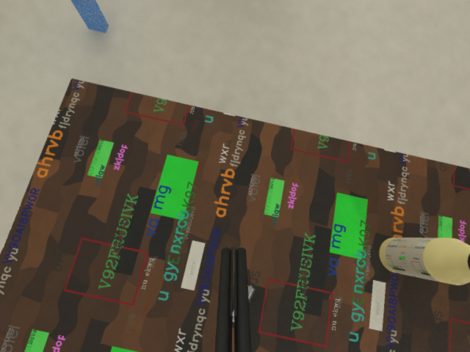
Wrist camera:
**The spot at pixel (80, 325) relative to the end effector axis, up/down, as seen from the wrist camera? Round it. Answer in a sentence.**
Aligning the fingers with the spot at pixel (80, 325), as seen in the wrist camera, takes a vertical move of 0.25 m down.

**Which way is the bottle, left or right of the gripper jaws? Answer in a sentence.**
With the gripper as reference, the bottle sits to the right.

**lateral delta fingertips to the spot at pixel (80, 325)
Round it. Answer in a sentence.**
The side-to-side move that centers the gripper on the spot at pixel (80, 325) is 0.21 m to the left.

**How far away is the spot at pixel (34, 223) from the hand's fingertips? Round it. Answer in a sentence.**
Measured from the fingertips, the spot at pixel (34, 223) is 0.39 m away.

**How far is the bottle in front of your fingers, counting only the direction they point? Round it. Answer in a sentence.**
The along-axis distance from the fingertips to the bottle works out to 0.15 m.

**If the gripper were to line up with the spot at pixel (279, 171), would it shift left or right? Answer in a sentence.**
The side of the gripper that the spot at pixel (279, 171) is on is the right.

